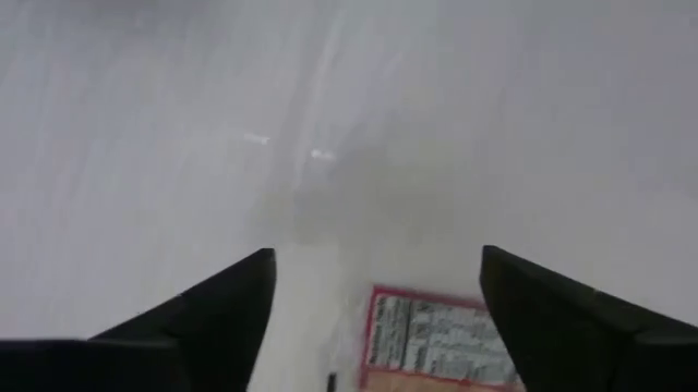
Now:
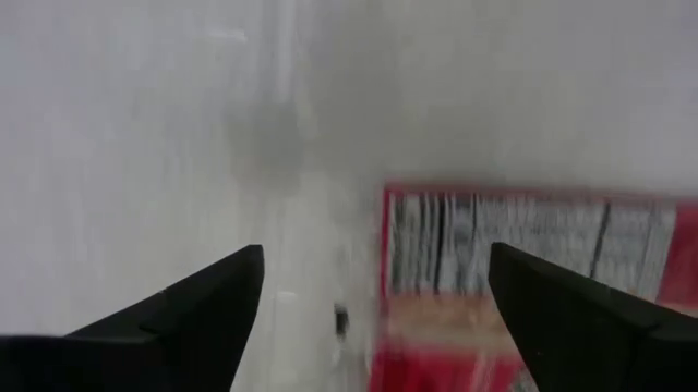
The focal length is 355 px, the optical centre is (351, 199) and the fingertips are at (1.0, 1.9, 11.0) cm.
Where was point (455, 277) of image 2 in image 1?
[416, 361]
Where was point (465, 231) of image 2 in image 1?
[424, 328]
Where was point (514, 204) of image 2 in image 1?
[459, 313]
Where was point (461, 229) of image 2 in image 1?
[422, 326]
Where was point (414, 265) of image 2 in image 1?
[388, 348]
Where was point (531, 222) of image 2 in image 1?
[470, 329]
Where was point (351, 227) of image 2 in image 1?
[346, 314]
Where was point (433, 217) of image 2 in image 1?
[403, 315]
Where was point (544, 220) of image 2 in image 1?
[480, 329]
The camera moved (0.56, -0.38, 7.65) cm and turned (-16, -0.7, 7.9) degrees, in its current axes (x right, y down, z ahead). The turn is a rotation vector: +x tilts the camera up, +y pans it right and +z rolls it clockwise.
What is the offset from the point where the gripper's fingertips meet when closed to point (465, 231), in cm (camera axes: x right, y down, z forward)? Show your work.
Match in image 1: (424, 328)
Lens distortion: small
Without the rotation = (424, 328) rotated by (16, 0.7, -7.9) degrees = (434, 213)
Shift in x = 434 − 465 = -31 px
Pixels from centre = 434 − 351 = 83 px
Depth = (focal length × move right − pixels from centre × move ahead) ÷ shift = (355 × 0.56 − 83 × 7.65) ÷ (-31) = (198.8 − 634.95) ÷ (-31) = -436.15 ÷ (-31) = 14.1 cm
Right of the camera = (x − centre x) × depth ÷ focal length = (465 − 351) × 14.1 ÷ 355 = 4.5 cm
Down from the camera = (y − centre y) × depth ÷ focal length = (231 − 199) × 14.1 ÷ 355 = 1.3 cm
Offset = (right, down, depth) − fingertips = (4.5, 1.3, 14.1) − (1.0, 1.9, 11.0) = (3.5, -0.6, 3.1) cm
Between the fingers? no
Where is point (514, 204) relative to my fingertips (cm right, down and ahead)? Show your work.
Match in image 1: (459, 313)
Lens distortion: small
Without the rotation = (459, 313) rotated by (16, 0.7, -7.9) degrees = (467, 195)
Shift in x = 467 − 514 = -47 px
Pixels from centre = 467 − 351 = 116 px
Depth = (focal length × move right − pixels from centre × move ahead) ÷ shift = (355 × 0.56 − 116 × 7.65) ÷ (-47) = (198.8 − 887.4) ÷ (-47) = -688.6 ÷ (-47) = 14.7 cm
Right of the camera = (x − centre x) × depth ÷ focal length = (514 − 351) × 14.7 ÷ 355 = 6.7 cm
Down from the camera = (y − centre y) × depth ÷ focal length = (204 − 199) × 14.7 ÷ 355 = 0.2 cm
Offset = (right, down, depth) − fingertips = (6.7, 0.2, 14.7) − (1.0, 1.9, 11.0) = (5.7, -1.7, 3.7) cm
Between the fingers? no
